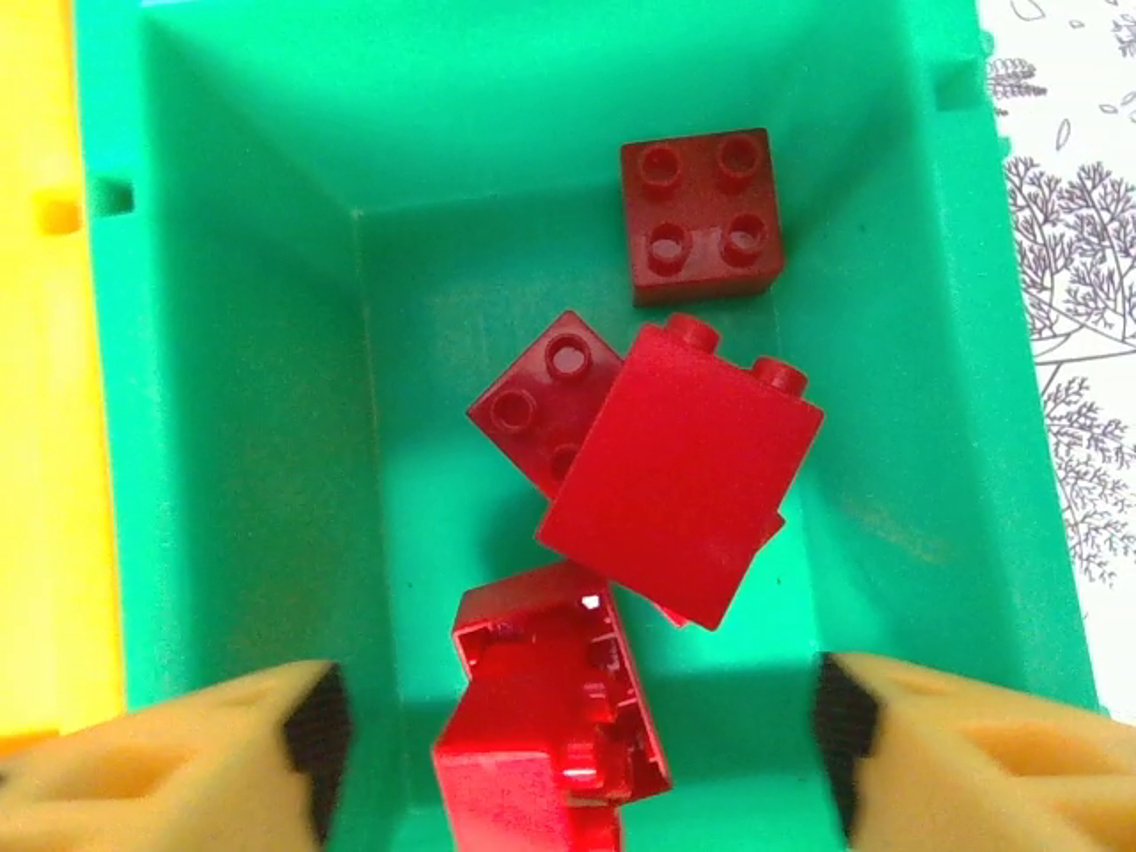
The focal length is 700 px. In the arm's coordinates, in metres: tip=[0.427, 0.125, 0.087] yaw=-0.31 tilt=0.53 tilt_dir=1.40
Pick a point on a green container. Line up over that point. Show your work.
Green container: at (352, 196)
Spot straight below the gripper: (594, 634)
Error right in the image ≈ -0.055 m
Error up in the image ≈ 0.095 m
Image right, in the arm's axes = (cos(yaw), sin(yaw)) = (cos(-0.31), sin(-0.31)) = (0.952, -0.305)
Image up, in the arm's axes = (-sin(yaw), cos(yaw)) = (0.305, 0.952)
Move = error right · image right + error up · image up = -0.055 · (0.952, -0.305) + 0.095 · (0.305, 0.952) = (-0.023, 0.107) m
Goal = tip + move = (0.427, 0.125) + (-0.023, 0.107) = (0.404, 0.232) m
Length of the move = √((-0.023)² + 0.107²) = 0.109 m
Already lined up (within 0.02 m)? 0.109 ≥ 0.02, so no
